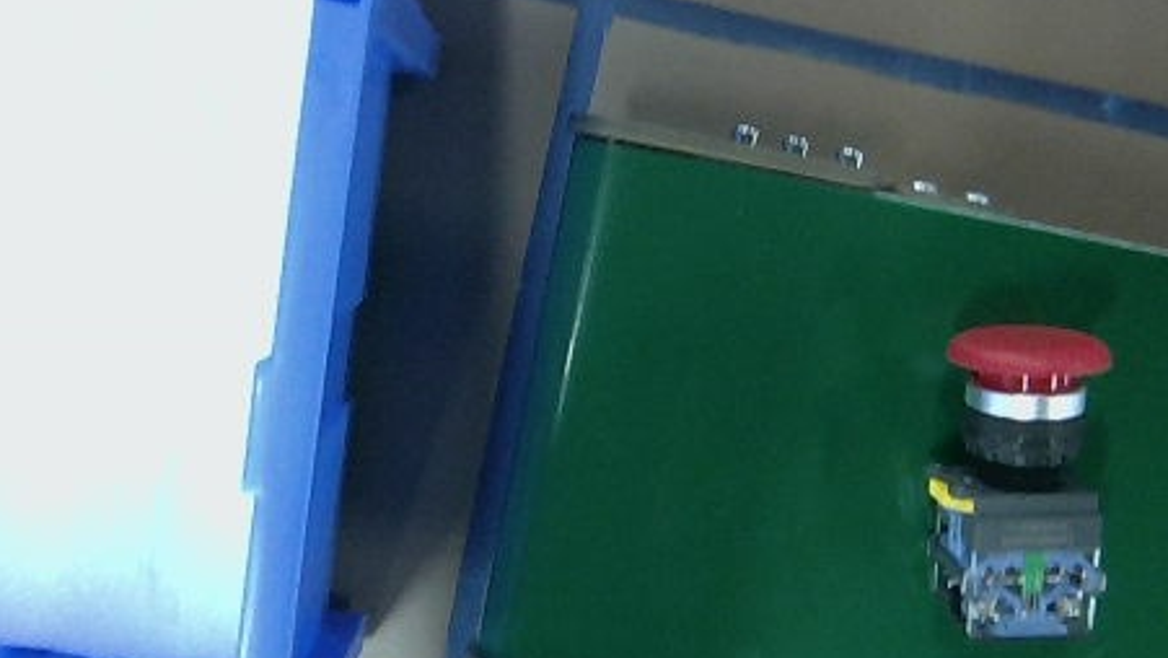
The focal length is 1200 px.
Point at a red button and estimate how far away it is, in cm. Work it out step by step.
Location: (1011, 358)
Opposite edges: (949, 358), (1112, 358)
Span in pixels = 1112 - 949 = 163 px
Physical span ~ 4.1 cm
Distance = focal length * physical span / span in pixels = 1200 * 4.1 / 163 = 30.2 cm
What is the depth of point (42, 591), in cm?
36.4
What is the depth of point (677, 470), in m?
0.322
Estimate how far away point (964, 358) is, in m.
0.314
